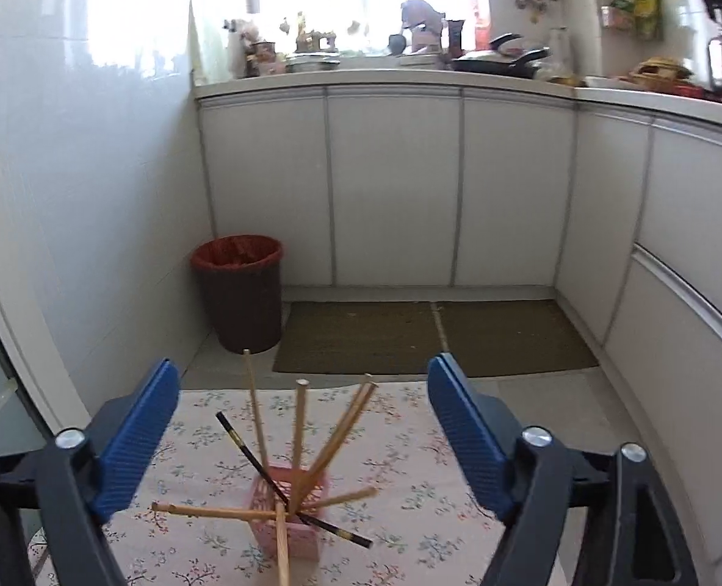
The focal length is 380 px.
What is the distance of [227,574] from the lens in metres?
0.316

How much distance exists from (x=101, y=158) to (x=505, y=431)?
0.794 m

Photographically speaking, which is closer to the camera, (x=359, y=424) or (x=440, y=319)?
(x=359, y=424)

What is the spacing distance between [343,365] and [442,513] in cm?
67.1

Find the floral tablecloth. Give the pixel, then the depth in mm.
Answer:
[409, 550], 360 mm

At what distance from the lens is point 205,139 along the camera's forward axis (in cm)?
104.1

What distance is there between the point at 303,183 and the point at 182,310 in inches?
20.81

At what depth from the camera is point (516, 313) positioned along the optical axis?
1.274 metres

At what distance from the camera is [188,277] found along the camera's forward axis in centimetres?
102.1

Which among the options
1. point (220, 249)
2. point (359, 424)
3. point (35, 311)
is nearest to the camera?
point (35, 311)

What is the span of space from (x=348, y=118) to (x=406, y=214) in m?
0.343

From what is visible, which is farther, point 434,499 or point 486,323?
point 486,323

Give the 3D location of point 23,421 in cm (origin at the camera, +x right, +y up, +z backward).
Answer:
(-40.9, -17.7, -30.7)

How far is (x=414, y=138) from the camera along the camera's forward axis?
1.040m

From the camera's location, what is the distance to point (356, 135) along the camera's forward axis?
3.403 ft

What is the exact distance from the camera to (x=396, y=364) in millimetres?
1062

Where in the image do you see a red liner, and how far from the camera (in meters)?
(237, 251), 1.142 meters

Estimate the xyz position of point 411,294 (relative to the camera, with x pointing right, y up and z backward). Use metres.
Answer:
(0.178, -0.005, -1.328)

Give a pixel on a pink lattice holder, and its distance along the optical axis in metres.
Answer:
(296, 529), 0.302 metres

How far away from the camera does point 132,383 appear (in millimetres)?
727
